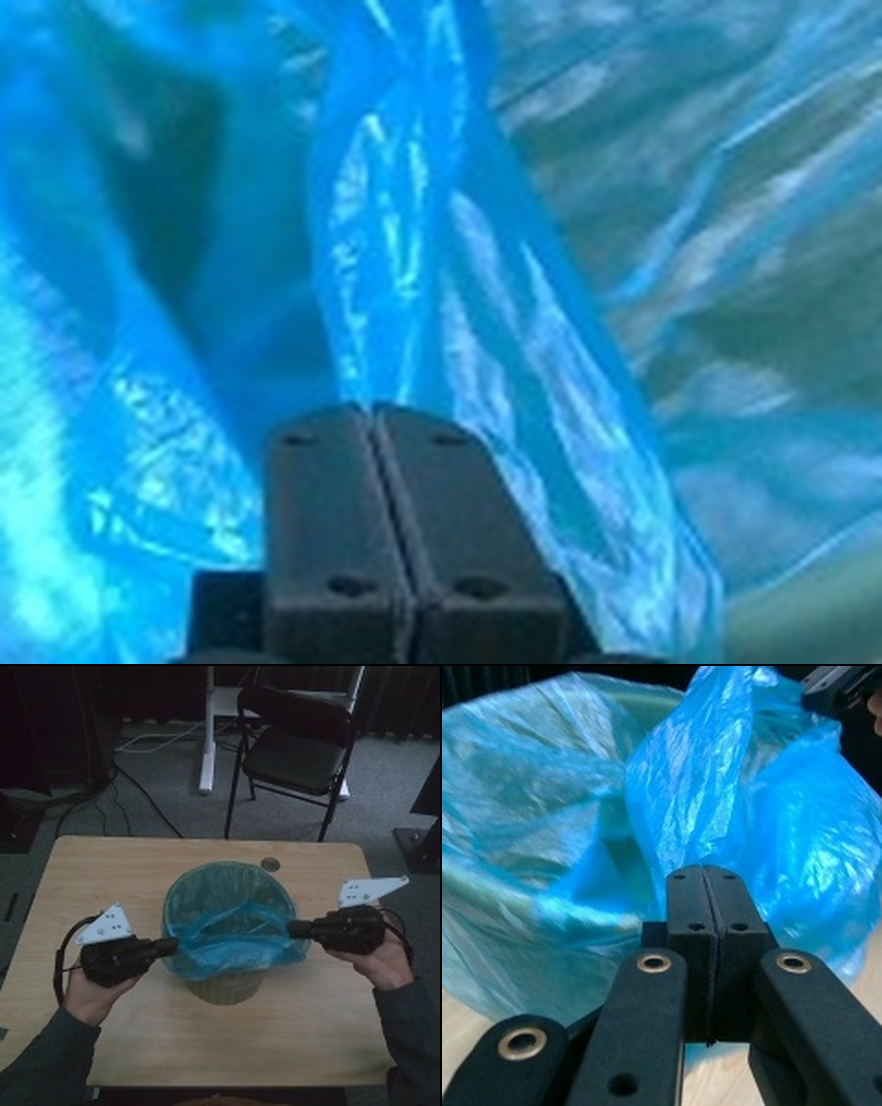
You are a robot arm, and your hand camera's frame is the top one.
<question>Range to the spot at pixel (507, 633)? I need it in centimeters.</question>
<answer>7.6 cm</answer>
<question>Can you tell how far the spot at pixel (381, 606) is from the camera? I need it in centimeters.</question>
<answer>7.6 cm</answer>
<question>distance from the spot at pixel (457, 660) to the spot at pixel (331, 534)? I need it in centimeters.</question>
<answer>1.4 cm</answer>
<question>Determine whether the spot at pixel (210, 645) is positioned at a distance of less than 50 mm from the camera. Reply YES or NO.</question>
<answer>NO</answer>
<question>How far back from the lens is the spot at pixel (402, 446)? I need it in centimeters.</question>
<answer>10.2 cm</answer>
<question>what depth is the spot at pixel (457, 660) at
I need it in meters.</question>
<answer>0.076 m</answer>
